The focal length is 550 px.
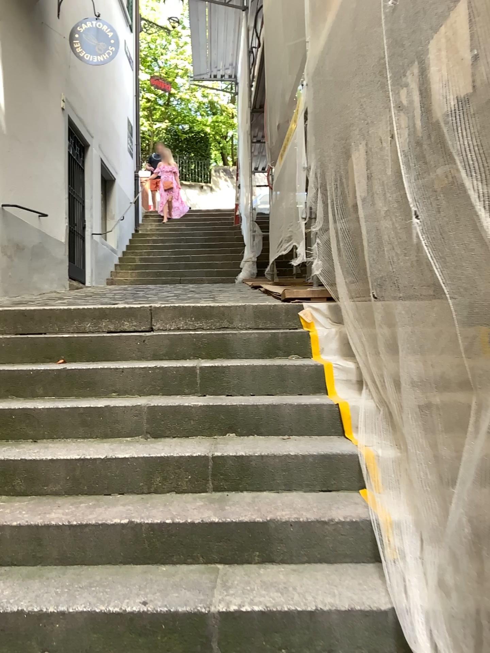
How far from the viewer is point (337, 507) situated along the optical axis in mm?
2016

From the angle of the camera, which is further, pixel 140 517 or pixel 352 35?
pixel 352 35

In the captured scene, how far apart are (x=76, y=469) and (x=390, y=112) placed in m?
1.91

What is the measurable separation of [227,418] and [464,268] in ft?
4.60

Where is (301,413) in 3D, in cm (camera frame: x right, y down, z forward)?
(26, 42, 260)

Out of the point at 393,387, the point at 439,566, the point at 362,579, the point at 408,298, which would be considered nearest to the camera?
the point at 439,566

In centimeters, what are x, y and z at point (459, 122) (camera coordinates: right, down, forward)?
(60, -57, 154)

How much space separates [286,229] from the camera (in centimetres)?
458

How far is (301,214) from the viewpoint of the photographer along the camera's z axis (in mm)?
4113

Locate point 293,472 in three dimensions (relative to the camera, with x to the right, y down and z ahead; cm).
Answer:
(20, 61, 225)

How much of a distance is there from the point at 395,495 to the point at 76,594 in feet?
3.81

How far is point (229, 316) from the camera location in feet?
11.2

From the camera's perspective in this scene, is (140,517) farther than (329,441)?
No

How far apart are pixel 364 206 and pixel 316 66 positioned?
146 cm

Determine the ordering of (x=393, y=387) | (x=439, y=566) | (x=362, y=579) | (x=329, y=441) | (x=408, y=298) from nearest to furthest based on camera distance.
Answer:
(x=439, y=566), (x=362, y=579), (x=408, y=298), (x=393, y=387), (x=329, y=441)

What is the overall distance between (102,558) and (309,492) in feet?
2.71

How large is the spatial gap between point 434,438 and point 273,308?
188 cm

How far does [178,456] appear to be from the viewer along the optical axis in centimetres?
229

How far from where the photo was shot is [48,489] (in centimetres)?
223

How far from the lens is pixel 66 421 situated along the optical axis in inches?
102

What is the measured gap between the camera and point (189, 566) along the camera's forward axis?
1.92m

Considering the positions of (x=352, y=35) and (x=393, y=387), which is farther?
(x=352, y=35)

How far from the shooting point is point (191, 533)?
1.95 meters
